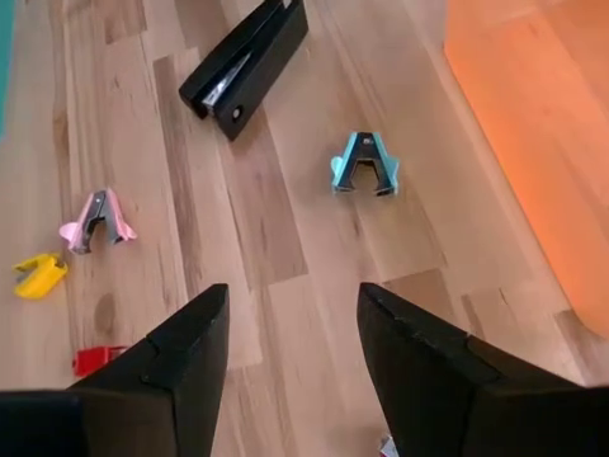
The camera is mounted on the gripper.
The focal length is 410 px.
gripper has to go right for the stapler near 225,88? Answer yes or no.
No
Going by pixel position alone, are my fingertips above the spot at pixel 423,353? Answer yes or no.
Yes
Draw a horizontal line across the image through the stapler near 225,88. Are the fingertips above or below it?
Below
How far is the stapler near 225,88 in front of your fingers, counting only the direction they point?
Approximately 24.5 centimeters
